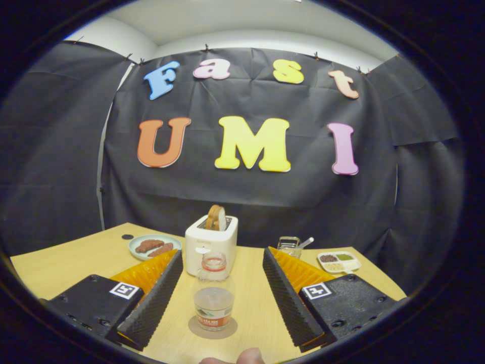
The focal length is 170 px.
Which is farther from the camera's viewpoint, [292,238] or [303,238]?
[303,238]

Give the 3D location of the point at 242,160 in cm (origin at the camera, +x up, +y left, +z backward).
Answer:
(11.0, 0.0, -75.2)

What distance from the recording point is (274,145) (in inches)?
29.37

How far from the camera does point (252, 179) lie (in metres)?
0.737

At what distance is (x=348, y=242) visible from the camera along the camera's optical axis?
0.683 metres

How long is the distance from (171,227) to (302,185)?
672 millimetres

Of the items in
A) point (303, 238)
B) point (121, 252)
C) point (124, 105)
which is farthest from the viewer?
point (124, 105)

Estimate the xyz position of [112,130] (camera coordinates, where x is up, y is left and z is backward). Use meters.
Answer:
(0.418, 0.859, -0.818)

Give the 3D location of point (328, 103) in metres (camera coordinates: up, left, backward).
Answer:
(0.507, -0.501, -0.744)

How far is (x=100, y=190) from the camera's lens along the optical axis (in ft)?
2.585

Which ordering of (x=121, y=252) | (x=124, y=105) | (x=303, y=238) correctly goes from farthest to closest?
(x=124, y=105), (x=303, y=238), (x=121, y=252)

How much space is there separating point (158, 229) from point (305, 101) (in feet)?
3.672

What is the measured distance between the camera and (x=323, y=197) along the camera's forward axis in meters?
0.705

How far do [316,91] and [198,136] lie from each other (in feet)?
2.447

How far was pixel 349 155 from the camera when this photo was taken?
70.3cm

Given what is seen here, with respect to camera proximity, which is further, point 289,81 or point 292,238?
point 289,81

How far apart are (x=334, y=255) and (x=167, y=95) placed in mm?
1314

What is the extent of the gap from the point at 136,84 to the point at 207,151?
0.971 m

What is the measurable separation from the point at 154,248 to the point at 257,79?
1097mm

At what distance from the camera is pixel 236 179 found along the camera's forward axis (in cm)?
74.3

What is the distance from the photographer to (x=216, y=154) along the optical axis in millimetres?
762

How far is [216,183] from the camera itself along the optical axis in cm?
74.6

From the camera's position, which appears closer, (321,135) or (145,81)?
(321,135)
